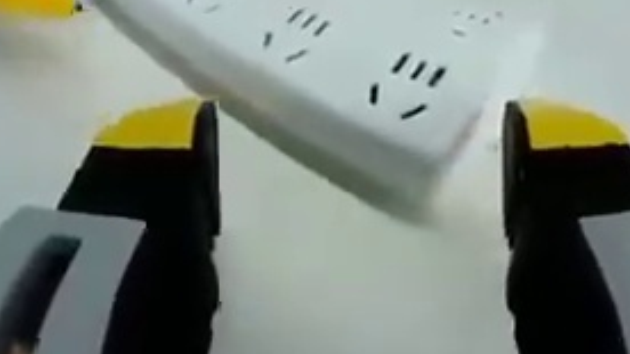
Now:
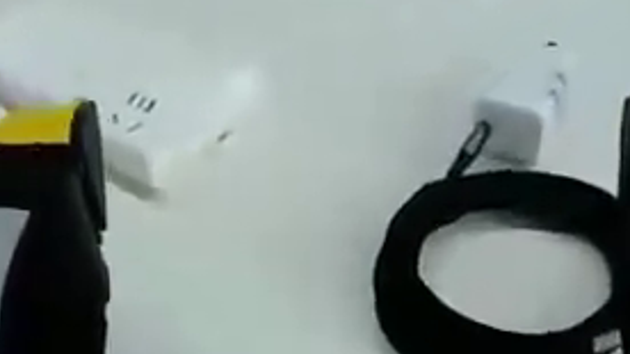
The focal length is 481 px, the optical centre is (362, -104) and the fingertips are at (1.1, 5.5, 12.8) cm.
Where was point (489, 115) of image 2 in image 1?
out of view
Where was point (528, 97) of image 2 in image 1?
out of view
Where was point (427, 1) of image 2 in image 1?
out of view
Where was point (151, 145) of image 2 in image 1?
[443, 136]
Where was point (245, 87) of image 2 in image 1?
[536, 43]
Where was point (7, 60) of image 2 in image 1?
out of view
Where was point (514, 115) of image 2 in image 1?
out of view
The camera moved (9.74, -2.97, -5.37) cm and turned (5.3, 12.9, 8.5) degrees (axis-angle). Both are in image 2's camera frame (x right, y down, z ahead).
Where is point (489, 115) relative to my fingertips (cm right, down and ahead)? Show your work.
Same point in image 1: out of view, so can't triangulate
Depth ≈ 18.0 cm
Right of the camera ≈ 5.3 cm
Down from the camera ≈ 9.1 cm
Offset = (right, down, depth) − fingertips = (5.3, 9.1, 18.0) − (1.1, 5.5, 12.8) = (4.2, 3.6, 5.2) cm
If I closed now, would that point be between the fingertips? no
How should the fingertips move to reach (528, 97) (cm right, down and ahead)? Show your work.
Same point in image 1: out of view, so can't triangulate
Depth ≈ 17.6 cm
Right of the camera ≈ 6.8 cm
Down from the camera ≈ 8.2 cm
Offset = (right, down, depth) − fingertips = (6.8, 8.2, 17.6) − (1.1, 5.5, 12.8) = (5.7, 2.7, 4.8) cm
If I closed now, would that point be between the fingertips? no
